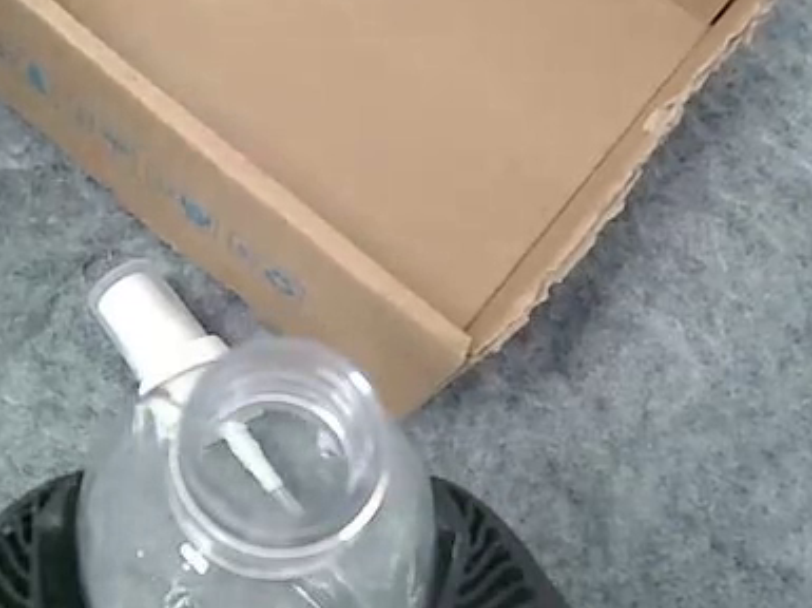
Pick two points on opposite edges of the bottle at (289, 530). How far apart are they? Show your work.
Physical size ~ 4.3 cm
Opposite edges: (78, 514), (432, 542)
Apparent size = sqrt((432 - 78)**2 + (542 - 514)**2) = 355 px
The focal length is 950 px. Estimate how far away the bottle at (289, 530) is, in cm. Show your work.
Depth = focal length * physical size / apparent size = 950 * 4.3 / 355 = 11.5 cm
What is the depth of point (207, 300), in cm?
22.3
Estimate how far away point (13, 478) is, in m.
0.207
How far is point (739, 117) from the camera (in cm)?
25.6
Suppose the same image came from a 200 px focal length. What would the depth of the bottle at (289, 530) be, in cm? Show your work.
Depth = focal length * physical size / apparent size = 200 * 4.3 / 355 = 2.4 cm
